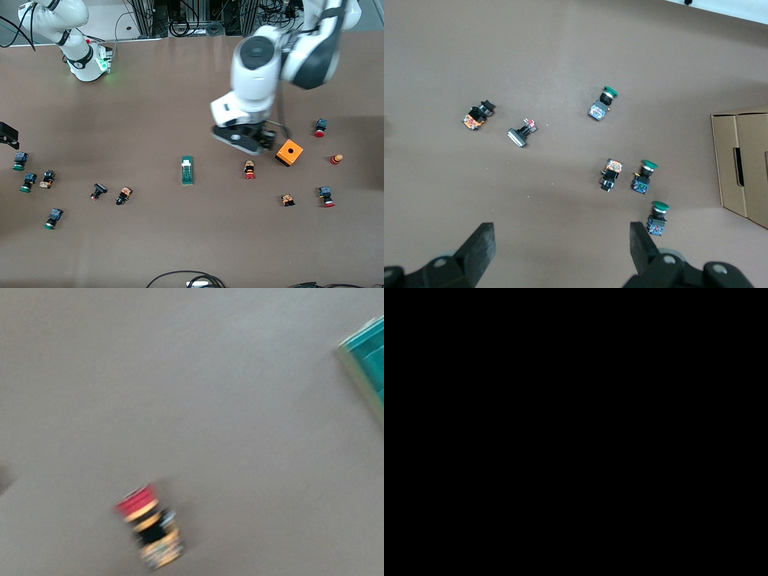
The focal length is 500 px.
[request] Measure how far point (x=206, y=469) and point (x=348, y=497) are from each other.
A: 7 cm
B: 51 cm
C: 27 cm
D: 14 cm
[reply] D
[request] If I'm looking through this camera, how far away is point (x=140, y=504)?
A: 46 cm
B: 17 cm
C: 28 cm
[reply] A
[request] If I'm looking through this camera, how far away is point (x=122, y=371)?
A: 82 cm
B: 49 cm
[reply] B
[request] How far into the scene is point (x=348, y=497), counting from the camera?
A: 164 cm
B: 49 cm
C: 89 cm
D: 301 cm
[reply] B
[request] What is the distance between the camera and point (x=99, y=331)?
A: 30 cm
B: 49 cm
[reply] B
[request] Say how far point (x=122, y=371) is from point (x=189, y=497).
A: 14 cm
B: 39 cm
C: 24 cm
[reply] A
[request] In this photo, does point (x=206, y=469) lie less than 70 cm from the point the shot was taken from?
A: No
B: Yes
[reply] B
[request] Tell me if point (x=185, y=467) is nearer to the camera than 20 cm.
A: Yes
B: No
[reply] B
